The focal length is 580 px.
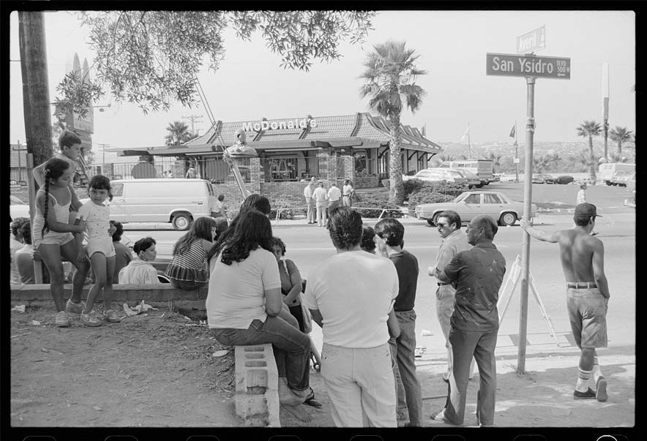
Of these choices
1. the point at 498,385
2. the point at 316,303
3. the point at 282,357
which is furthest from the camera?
the point at 498,385

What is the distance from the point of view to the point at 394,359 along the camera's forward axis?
3.93 m

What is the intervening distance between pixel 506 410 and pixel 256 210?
2.52 meters

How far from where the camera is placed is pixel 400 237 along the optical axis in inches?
162

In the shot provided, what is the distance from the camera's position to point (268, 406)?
3693 millimetres

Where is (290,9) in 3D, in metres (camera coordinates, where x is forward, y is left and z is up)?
(2.50, 0.14, 0.91)

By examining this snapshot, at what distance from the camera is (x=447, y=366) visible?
18.4 ft

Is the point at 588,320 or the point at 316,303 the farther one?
the point at 588,320

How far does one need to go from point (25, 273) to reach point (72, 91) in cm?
221

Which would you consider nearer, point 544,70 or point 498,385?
point 544,70

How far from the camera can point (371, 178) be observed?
5.05m

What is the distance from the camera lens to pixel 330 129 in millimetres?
4688

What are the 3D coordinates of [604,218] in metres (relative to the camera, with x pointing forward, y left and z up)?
(5.42, -2.65, 0.02)

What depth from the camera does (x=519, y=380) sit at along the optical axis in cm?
520

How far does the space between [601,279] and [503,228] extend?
26.0 ft

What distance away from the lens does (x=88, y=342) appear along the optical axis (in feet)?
15.9

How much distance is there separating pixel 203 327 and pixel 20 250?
2.18m

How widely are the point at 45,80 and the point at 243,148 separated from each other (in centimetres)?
218

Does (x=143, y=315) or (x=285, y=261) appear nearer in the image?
(x=285, y=261)

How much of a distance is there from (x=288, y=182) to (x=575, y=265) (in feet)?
8.67

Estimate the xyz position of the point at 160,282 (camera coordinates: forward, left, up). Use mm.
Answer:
(6656, 1882, -719)

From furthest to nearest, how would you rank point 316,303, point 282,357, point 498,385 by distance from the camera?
point 498,385, point 282,357, point 316,303

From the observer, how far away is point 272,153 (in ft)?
17.4
